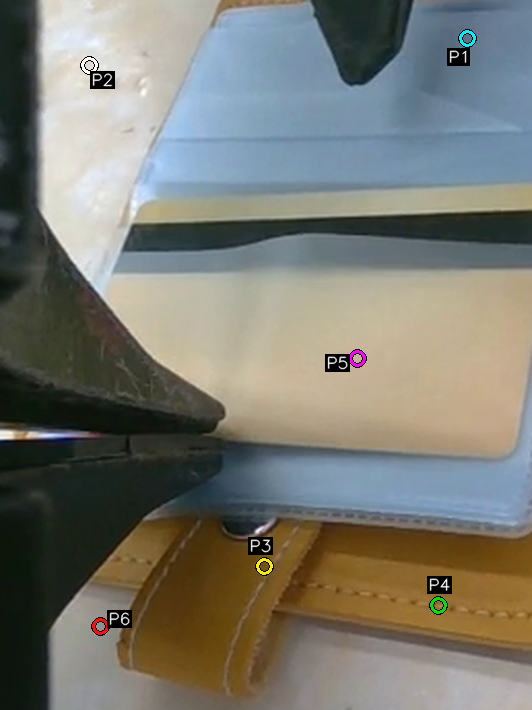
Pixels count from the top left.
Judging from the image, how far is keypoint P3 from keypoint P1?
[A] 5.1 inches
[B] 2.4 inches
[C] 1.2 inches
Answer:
[A] 5.1 inches
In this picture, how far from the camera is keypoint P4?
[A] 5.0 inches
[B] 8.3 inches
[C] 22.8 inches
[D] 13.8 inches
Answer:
[A] 5.0 inches
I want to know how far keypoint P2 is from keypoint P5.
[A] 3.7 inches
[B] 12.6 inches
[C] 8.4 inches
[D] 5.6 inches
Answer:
[D] 5.6 inches
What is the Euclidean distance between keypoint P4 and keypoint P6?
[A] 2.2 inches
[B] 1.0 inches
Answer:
[A] 2.2 inches
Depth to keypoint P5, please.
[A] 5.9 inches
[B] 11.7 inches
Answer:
[A] 5.9 inches
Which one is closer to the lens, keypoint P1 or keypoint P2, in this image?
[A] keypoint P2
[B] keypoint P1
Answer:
[B] keypoint P1
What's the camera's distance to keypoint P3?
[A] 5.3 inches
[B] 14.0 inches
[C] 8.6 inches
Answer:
[A] 5.3 inches
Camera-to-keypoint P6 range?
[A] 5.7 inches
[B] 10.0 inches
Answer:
[A] 5.7 inches
